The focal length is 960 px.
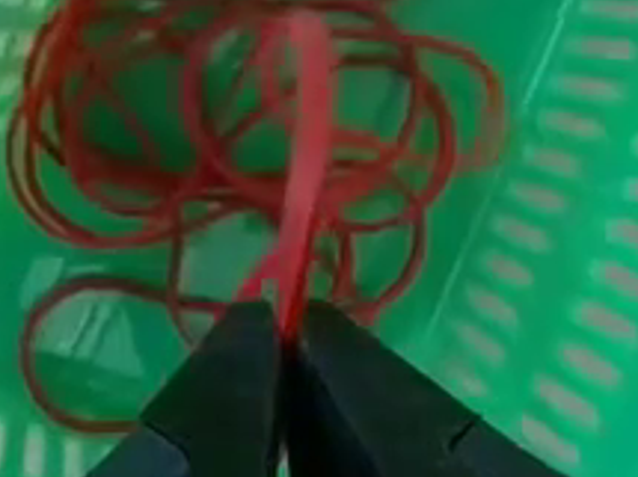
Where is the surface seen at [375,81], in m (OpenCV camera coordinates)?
(0.009, -0.028, 0.172)

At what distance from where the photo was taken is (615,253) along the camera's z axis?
0.157 meters

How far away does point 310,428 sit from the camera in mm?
85

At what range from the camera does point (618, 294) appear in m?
0.155

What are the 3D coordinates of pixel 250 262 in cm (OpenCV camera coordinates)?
(-1.3, 0.4, 17.4)

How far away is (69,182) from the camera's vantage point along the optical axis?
0.532 feet

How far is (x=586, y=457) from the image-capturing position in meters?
0.152

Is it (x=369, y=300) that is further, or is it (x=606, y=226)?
(x=369, y=300)

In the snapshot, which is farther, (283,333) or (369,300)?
(369,300)

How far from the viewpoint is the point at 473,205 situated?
0.599ft

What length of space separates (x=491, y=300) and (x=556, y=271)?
0.049 feet

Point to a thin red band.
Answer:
[292,188]

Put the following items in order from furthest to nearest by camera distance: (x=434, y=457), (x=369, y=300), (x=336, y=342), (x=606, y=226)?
(x=369, y=300) > (x=606, y=226) > (x=336, y=342) > (x=434, y=457)

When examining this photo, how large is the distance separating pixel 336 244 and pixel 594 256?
4.3cm

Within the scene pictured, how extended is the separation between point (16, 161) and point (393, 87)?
0.222 feet

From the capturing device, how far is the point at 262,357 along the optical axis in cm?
8.8

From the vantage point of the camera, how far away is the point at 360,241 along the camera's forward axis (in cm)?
17.7
